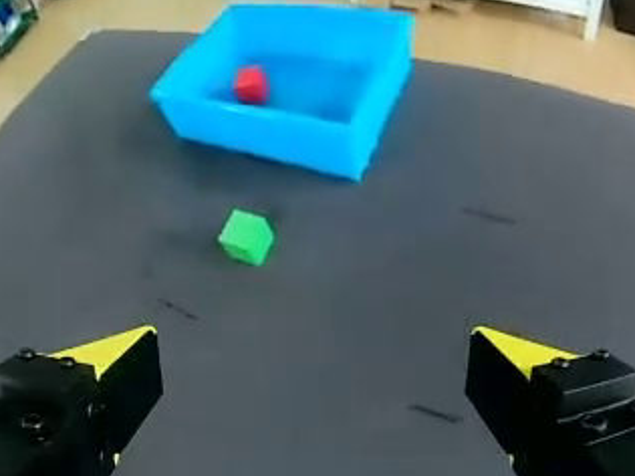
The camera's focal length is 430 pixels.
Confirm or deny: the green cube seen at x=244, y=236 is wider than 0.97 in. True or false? true
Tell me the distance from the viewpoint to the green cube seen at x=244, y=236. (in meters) It's roughly 0.332 m from the lens.
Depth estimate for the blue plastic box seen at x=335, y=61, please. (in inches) About 18.7 in from the camera.
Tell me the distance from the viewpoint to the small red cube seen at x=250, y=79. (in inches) 17.4 in or so.
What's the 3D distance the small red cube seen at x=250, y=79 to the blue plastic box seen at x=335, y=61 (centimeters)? Estimated: 10.1 cm.
